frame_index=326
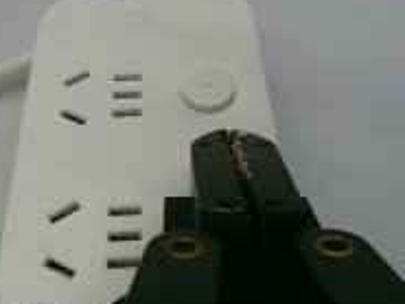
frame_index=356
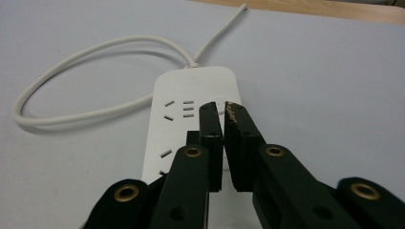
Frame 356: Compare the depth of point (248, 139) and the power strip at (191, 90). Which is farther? The power strip at (191, 90)
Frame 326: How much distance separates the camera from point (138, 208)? Approximately 10.6 cm
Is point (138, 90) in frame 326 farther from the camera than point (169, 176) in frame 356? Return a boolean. True
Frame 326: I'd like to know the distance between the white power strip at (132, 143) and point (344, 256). Approximately 6.1 cm
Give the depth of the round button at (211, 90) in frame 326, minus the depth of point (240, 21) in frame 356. -15.2 cm
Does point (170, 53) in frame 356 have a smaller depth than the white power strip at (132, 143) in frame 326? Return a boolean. False
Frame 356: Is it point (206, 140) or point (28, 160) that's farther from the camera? Point (28, 160)
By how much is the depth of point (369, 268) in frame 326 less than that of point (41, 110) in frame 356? 13.2 cm
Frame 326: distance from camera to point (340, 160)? Approximately 15.0 cm
